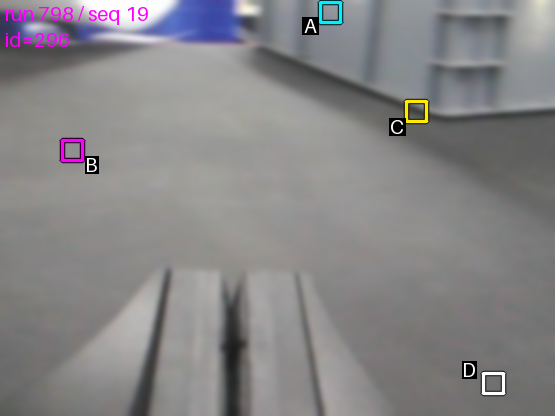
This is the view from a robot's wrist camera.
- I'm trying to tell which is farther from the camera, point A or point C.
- point A
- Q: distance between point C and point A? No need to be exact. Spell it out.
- twenty-five centimetres
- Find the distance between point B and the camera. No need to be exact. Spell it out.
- sixty-four centimetres
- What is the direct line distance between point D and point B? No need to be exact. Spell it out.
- forty-five centimetres
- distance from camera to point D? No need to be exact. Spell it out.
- thirty-six centimetres
